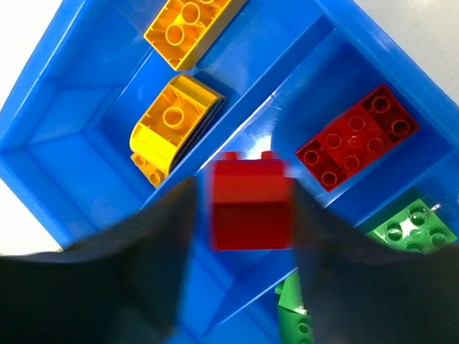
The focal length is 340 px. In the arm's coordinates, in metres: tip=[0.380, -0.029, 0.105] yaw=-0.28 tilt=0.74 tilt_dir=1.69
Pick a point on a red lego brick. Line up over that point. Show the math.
Red lego brick: at (252, 218)
Going straight down, the gripper lands at: (241, 186)
Error right in the picture: about 0.009 m
Error up in the picture: about -0.009 m
Picture right, in the arm's axes = (cos(yaw), sin(yaw)) = (cos(-0.28), sin(-0.28)) = (0.961, -0.276)
Picture up, in the arm's axes = (-sin(yaw), cos(yaw)) = (0.276, 0.961)
Move = error right * picture right + error up * picture up = 0.009 * (0.961, -0.276) + (-0.009) * (0.276, 0.961) = (0.006, -0.011) m
Target = tip + move = (0.380, -0.029) + (0.006, -0.011) = (0.386, -0.040) m
Length of the move = sqrt(0.006^2 + (-0.011)^2) = 0.013 m
Lined up before moving (within 0.02 m)? 0.013 < 0.02, so yes
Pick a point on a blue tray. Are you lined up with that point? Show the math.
Blue tray: at (44, 149)
Going straight down, the gripper lands at: (241, 186)
Error right in the picture: about -0.148 m
Error up in the picture: about 0.000 m
Picture right, in the arm's axes = (cos(yaw), sin(yaw)) = (cos(-0.28), sin(-0.28)) = (0.961, -0.276)
Picture up, in the arm's axes = (-sin(yaw), cos(yaw)) = (0.276, 0.961)
Move = error right * picture right + error up * picture up = -0.148 * (0.961, -0.276) + 0.000 * (0.276, 0.961) = (-0.142, 0.041) m
Target = tip + move = (0.380, -0.029) + (-0.142, 0.041) = (0.238, 0.012) m
Length of the move = sqrt((-0.142)^2 + 0.041^2) = 0.148 m
Lined up (within 0.02 m)? 0.148 >= 0.02, so no
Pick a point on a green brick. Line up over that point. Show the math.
Green brick: at (413, 230)
Going straight down, the gripper lands at: (241, 186)
Error right in the picture: about 0.078 m
Error up in the picture: about -0.038 m
Picture right, in the arm's axes = (cos(yaw), sin(yaw)) = (cos(-0.28), sin(-0.28)) = (0.961, -0.276)
Picture up, in the arm's axes = (-sin(yaw), cos(yaw)) = (0.276, 0.961)
Move = error right * picture right + error up * picture up = 0.078 * (0.961, -0.276) + (-0.038) * (0.276, 0.961) = (0.064, -0.058) m
Target = tip + move = (0.380, -0.029) + (0.064, -0.058) = (0.444, -0.087) m
Length of the move = sqrt(0.064^2 + (-0.058)^2) = 0.086 m
Lined up before moving (within 0.02 m)? 0.086 >= 0.02, so no
